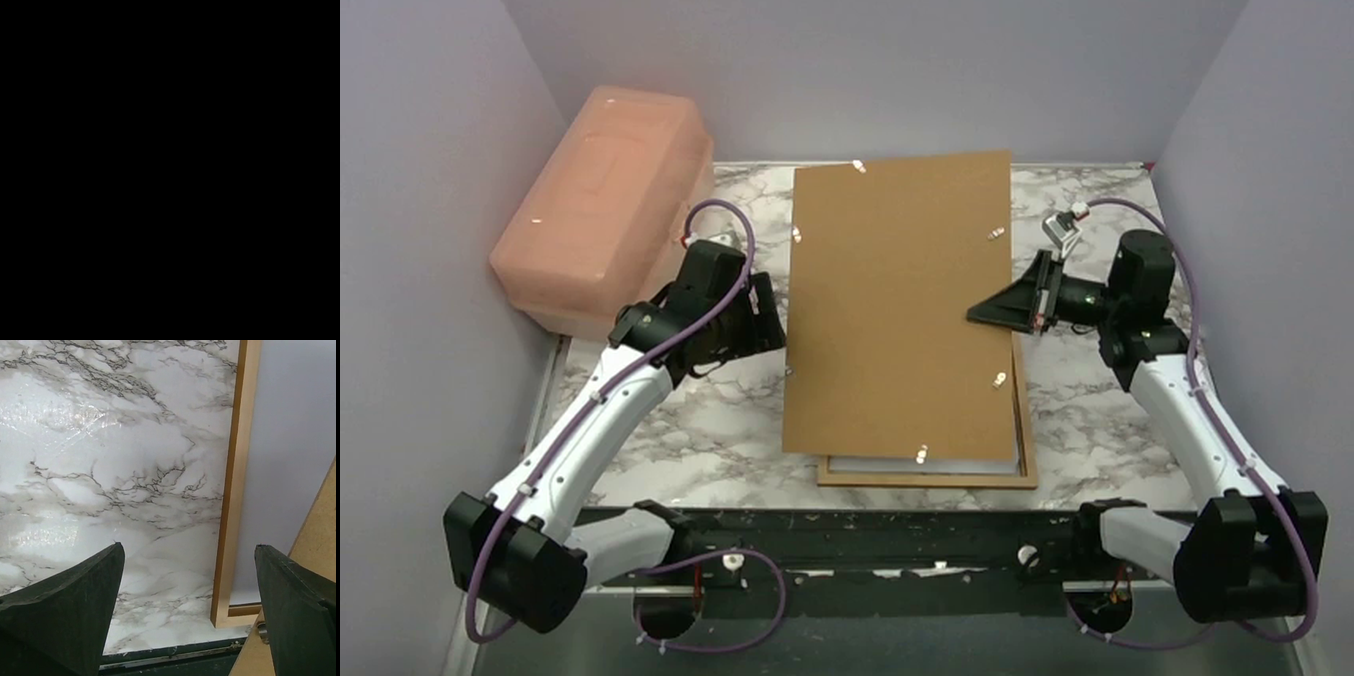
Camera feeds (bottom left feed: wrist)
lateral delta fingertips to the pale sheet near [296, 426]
116 mm to the right
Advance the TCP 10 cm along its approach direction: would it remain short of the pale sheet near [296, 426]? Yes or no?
Yes
